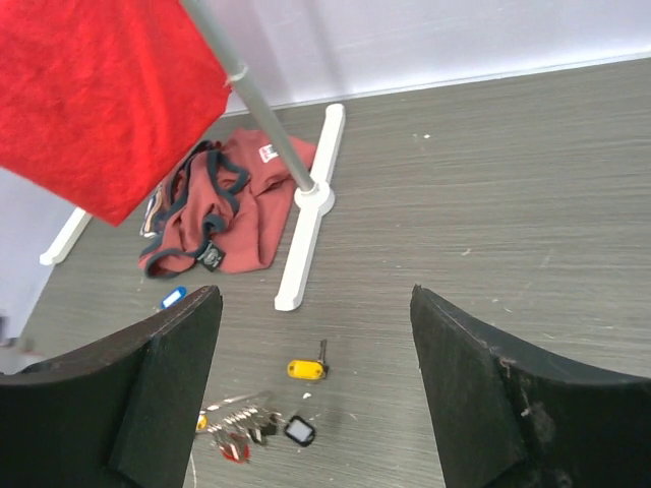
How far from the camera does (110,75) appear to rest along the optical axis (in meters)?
0.468

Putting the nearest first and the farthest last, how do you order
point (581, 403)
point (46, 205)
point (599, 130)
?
point (581, 403), point (599, 130), point (46, 205)

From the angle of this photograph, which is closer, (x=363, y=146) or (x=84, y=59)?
(x=84, y=59)

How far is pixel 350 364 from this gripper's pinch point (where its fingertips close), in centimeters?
37.2

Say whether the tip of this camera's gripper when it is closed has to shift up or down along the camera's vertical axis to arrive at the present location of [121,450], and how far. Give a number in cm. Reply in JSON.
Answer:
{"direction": "down", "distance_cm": 2.1}

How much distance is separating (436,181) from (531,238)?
0.498 feet

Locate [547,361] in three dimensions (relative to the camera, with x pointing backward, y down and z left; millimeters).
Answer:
(-78, 22, -45)

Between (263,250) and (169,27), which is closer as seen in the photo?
(169,27)

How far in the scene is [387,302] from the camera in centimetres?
51.8

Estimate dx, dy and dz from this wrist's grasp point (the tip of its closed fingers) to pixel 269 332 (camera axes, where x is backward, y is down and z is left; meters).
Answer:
(-0.407, 0.100, 0.069)

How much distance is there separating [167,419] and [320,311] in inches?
17.67

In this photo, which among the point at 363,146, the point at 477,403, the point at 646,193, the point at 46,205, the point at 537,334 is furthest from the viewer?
the point at 46,205

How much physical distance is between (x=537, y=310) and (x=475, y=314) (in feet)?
0.220

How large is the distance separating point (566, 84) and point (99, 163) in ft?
2.175

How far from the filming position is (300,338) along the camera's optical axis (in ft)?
1.761

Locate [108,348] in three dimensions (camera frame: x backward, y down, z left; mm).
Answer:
(-87, 22, 46)

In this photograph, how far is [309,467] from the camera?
457 millimetres

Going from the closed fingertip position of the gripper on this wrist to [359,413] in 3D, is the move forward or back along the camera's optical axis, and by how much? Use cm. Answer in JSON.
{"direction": "forward", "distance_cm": 31.7}

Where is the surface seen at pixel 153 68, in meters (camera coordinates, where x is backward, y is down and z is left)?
(-0.489, -0.222, 0.206)

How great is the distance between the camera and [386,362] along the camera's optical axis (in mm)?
483

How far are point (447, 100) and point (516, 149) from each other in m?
0.150

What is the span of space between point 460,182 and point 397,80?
0.792 ft

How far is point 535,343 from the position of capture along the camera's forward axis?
43.8cm

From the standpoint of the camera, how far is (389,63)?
669mm

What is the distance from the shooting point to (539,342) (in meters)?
0.437

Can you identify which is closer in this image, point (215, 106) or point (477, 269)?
point (477, 269)

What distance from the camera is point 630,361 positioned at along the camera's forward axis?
401mm
